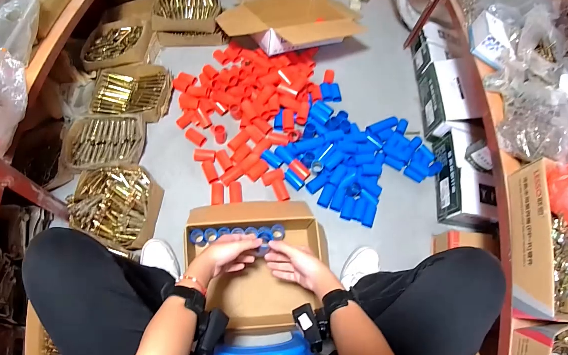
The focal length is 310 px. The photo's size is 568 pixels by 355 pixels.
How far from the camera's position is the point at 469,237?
0.642 metres

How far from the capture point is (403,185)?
80.6 cm

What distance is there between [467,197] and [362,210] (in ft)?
0.923

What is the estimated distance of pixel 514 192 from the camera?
46.3cm

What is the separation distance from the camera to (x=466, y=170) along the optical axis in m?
0.707

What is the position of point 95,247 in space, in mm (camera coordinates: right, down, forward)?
(-228, 75, 313)

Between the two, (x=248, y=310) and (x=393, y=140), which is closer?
(x=248, y=310)

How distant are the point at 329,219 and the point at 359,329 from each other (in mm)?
421

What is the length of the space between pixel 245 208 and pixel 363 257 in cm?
29.4

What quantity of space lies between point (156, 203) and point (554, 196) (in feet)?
2.699

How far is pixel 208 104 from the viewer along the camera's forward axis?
0.788 m

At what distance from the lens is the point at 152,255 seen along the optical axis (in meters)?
0.612

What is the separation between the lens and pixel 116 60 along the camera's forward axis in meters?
0.733

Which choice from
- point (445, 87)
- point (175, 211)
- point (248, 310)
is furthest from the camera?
point (445, 87)

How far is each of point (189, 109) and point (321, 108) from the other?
353 millimetres

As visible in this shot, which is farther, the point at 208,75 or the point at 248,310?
the point at 208,75

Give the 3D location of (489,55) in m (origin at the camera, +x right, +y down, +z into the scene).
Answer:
(0.469, -0.312, 0.565)

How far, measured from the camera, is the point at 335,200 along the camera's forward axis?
2.437ft

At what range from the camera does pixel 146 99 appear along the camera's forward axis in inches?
30.79

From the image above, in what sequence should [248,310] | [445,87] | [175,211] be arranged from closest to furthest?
1. [248,310]
2. [175,211]
3. [445,87]

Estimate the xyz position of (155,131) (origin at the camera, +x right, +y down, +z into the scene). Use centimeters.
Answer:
(-34.3, -13.4, 77.7)

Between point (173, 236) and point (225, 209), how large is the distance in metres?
0.142

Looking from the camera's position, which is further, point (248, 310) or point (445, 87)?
point (445, 87)
